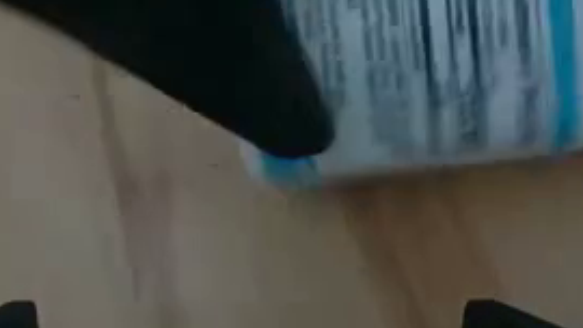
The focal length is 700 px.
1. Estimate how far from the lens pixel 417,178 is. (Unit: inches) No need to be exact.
About 6 in.
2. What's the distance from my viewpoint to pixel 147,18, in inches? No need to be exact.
About 4 in.
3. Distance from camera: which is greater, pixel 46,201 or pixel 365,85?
Pixel 46,201.
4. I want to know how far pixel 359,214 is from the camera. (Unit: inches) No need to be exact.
About 6 in.
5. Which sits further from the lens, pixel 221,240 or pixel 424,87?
Pixel 221,240.
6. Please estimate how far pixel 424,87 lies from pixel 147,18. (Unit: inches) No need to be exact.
About 2 in.
